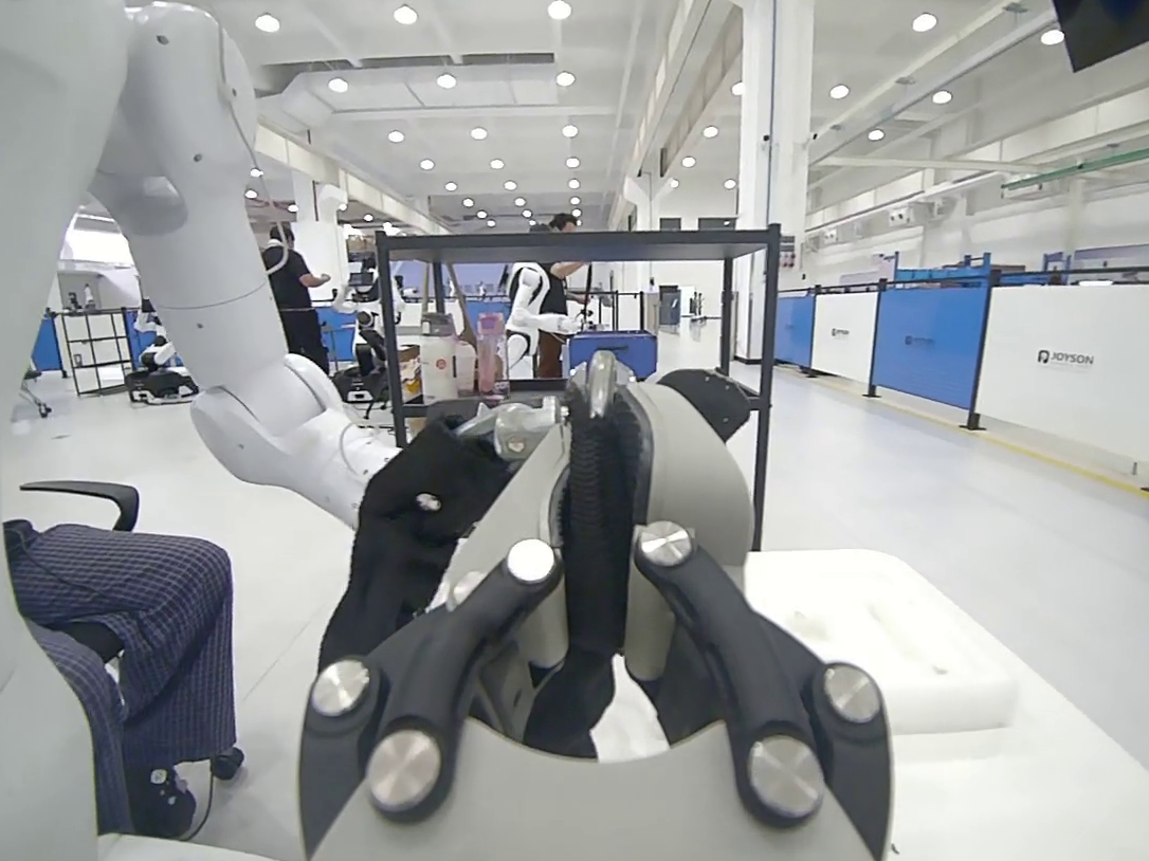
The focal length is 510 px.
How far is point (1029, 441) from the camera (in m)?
3.37
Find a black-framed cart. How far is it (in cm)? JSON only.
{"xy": [576, 244], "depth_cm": 94.8}
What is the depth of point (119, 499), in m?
0.90
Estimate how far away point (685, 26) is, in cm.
536.2
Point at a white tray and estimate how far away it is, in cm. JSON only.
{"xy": [888, 627], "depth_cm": 48.4}
